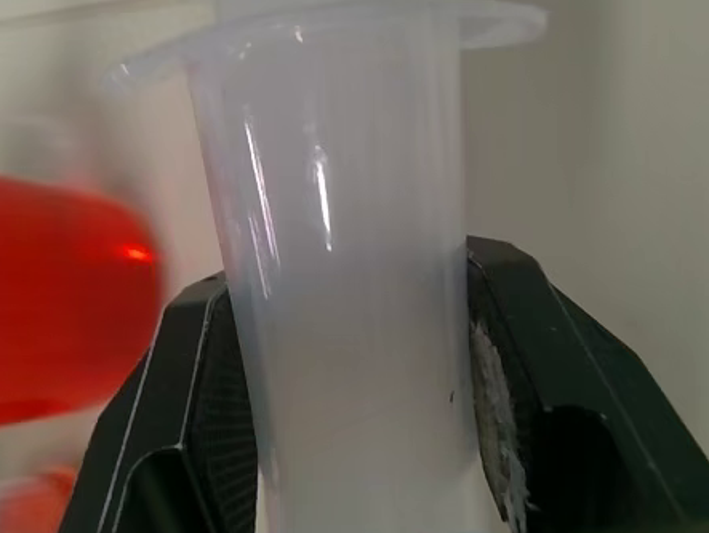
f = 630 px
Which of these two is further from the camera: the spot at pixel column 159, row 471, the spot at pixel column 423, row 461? The spot at pixel column 423, row 461 is the more distant one.
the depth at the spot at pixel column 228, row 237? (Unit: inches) Maybe 3.1 inches.
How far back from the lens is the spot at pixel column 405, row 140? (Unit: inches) It's 3.0 inches away.
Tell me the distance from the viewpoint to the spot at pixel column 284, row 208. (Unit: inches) The depth is 3.0 inches.
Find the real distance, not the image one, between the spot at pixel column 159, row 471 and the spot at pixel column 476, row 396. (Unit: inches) The distance is about 1.7 inches.
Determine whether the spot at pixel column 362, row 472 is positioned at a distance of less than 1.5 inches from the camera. No.
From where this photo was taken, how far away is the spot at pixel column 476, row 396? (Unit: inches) The camera is 3.4 inches from the spot at pixel column 476, row 396.
